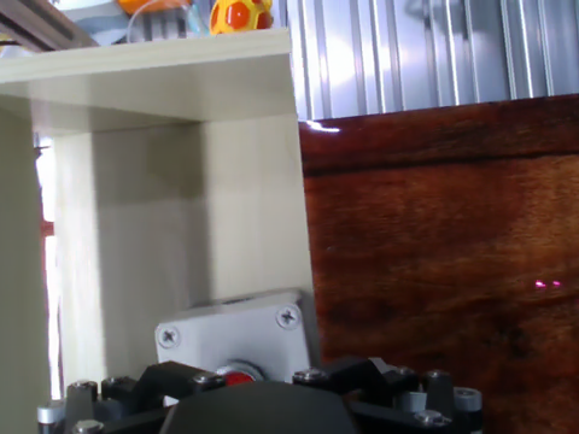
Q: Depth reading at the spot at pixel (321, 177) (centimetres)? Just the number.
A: 60.2
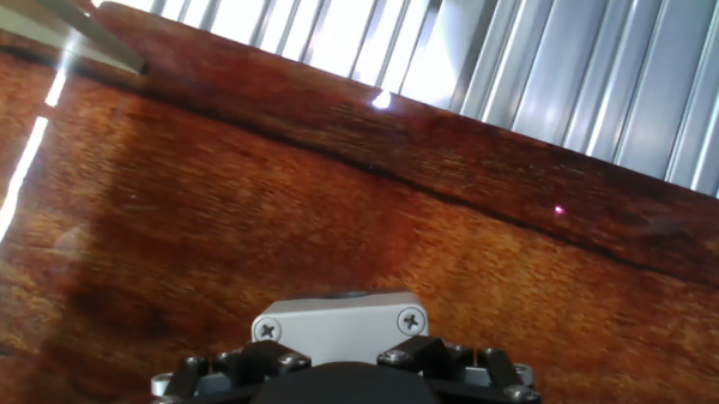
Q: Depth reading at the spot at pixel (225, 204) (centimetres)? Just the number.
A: 39.2
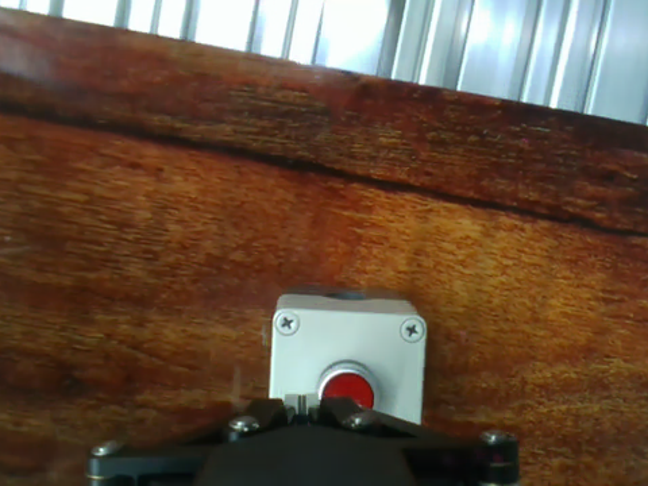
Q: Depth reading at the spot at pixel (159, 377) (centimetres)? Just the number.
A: 39.3
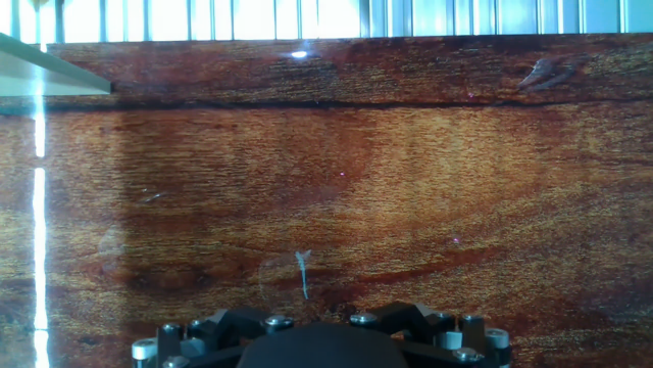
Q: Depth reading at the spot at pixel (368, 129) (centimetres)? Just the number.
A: 41.7
